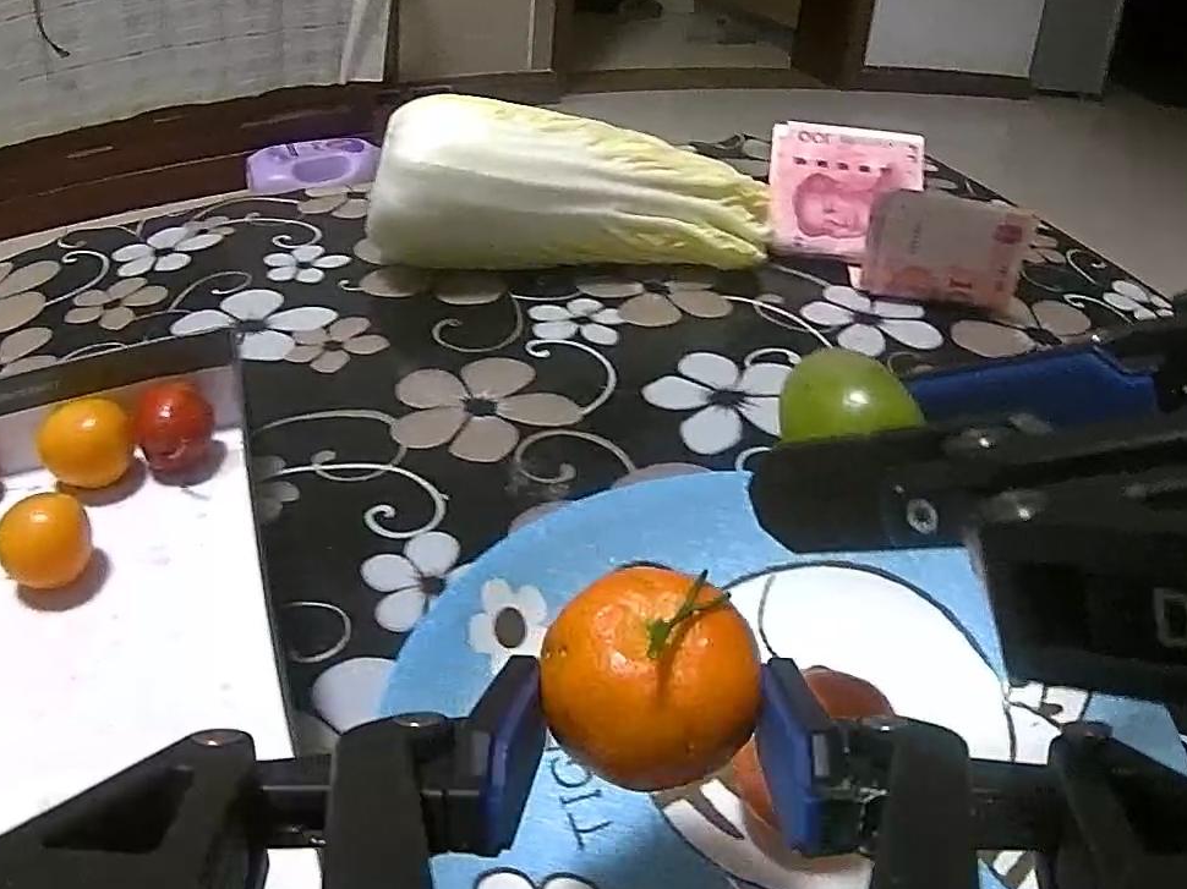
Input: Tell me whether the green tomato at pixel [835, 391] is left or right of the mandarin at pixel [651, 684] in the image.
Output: Right
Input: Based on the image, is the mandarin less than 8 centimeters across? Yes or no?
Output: Yes
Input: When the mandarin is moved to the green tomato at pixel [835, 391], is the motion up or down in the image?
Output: Up
